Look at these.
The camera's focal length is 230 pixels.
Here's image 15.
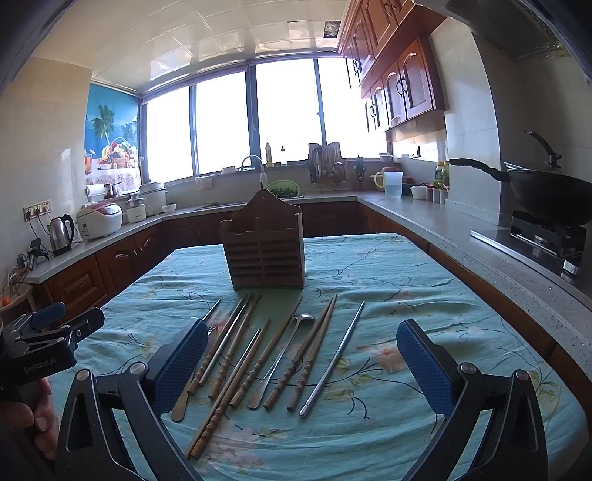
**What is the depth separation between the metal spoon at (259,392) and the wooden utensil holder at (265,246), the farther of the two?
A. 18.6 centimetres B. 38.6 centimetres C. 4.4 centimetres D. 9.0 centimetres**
A.

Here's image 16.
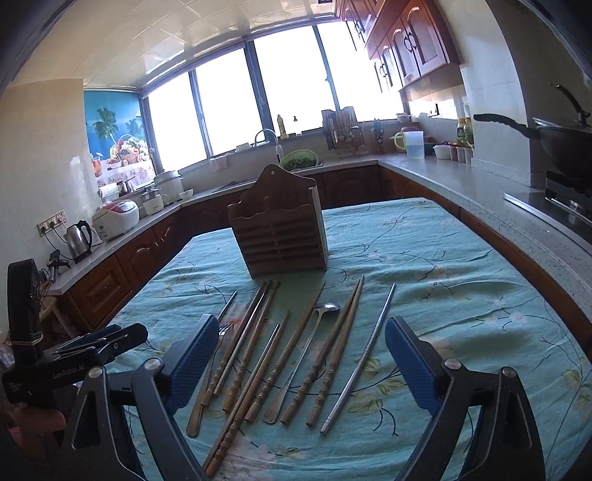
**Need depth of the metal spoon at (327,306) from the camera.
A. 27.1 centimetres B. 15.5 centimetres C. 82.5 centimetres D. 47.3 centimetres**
A.

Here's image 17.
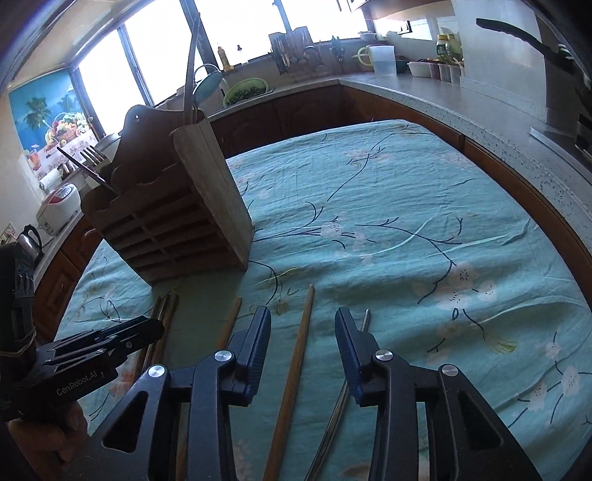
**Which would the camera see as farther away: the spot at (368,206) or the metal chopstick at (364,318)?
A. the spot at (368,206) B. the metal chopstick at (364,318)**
A.

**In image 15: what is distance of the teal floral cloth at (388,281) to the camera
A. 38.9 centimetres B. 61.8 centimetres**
A.

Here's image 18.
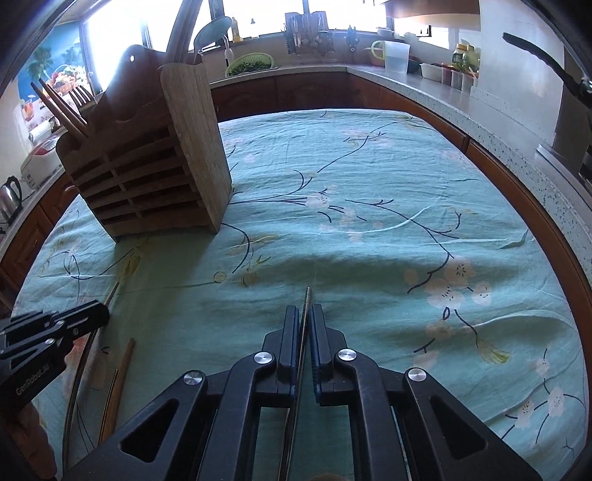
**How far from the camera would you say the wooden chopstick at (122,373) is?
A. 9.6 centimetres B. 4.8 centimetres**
A.

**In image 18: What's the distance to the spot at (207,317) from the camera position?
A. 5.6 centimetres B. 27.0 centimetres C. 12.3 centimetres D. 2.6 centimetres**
C.

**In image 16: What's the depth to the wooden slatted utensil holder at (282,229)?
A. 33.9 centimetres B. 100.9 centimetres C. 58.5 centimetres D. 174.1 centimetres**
A.

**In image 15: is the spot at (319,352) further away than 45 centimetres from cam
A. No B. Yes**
A.

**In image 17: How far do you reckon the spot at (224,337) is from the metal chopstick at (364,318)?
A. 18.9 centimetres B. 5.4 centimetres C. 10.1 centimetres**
C.

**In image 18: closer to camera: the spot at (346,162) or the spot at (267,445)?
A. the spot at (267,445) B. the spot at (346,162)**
A.

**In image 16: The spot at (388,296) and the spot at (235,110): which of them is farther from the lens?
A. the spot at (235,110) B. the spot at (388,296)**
A.

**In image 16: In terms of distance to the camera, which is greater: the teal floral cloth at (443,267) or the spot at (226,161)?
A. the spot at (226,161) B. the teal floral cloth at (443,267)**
A.

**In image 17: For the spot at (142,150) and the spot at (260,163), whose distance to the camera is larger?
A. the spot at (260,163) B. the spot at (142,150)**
A.

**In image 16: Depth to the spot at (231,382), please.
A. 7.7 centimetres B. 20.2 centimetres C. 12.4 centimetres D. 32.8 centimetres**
B.

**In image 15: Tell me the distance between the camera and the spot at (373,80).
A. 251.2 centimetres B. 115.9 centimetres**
B.

